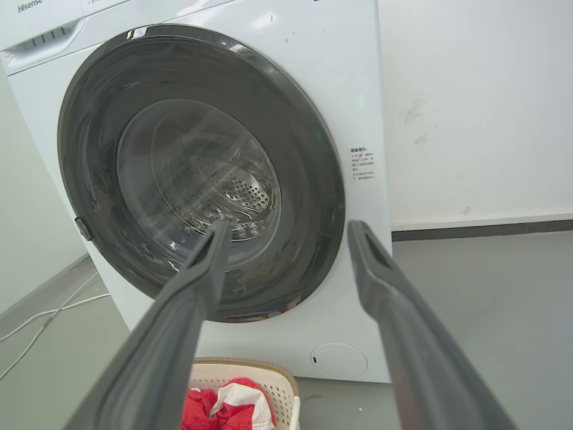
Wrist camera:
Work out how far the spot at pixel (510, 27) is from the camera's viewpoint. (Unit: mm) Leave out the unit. 792
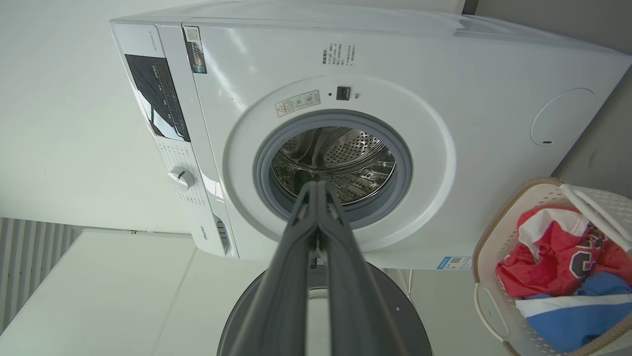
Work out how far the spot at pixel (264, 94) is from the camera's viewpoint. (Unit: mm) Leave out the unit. 406
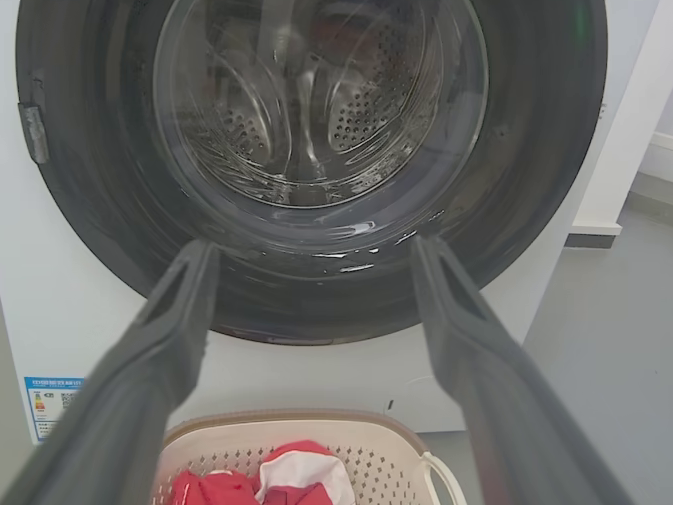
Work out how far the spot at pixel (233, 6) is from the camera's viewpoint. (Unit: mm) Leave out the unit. 411
